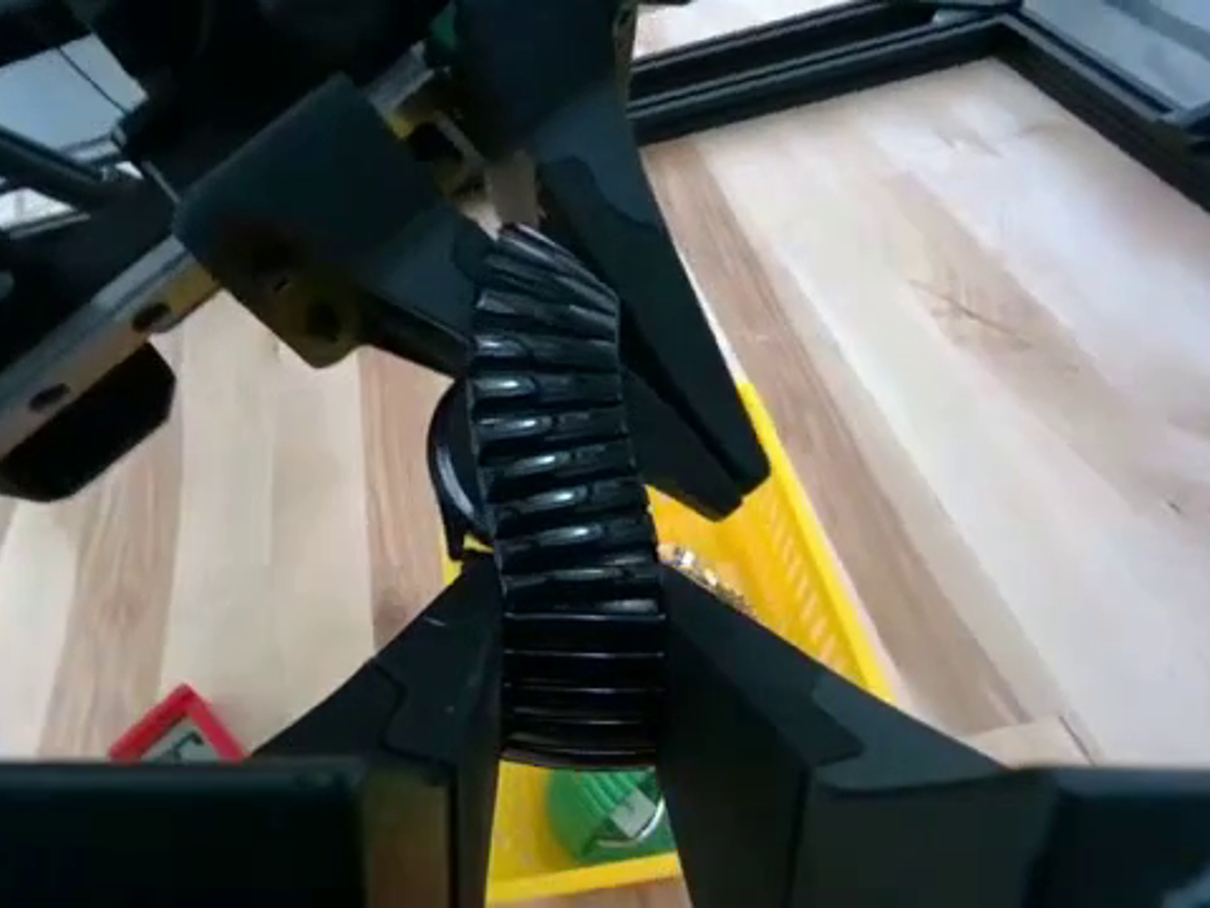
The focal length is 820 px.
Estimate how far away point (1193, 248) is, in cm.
35.9
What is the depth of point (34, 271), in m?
0.12
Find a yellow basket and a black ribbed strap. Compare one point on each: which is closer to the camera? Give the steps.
Yellow basket: at (765, 551), depth ≈ 27.8 cm
Black ribbed strap: at (558, 477), depth ≈ 9.6 cm
Comparison: 9.6 < 27.8
Answer: black ribbed strap
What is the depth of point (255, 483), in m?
0.38
